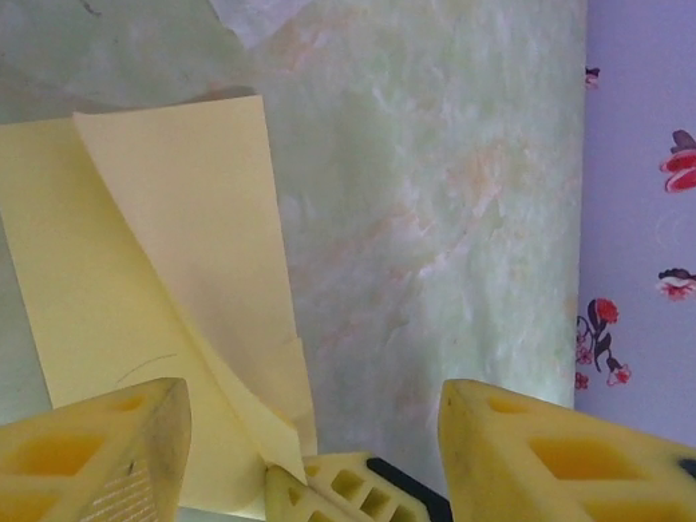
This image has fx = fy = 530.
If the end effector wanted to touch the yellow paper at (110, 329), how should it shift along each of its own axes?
0.061 m to the left, 0.035 m down, 0.048 m forward

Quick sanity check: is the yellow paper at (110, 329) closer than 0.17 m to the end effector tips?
Yep

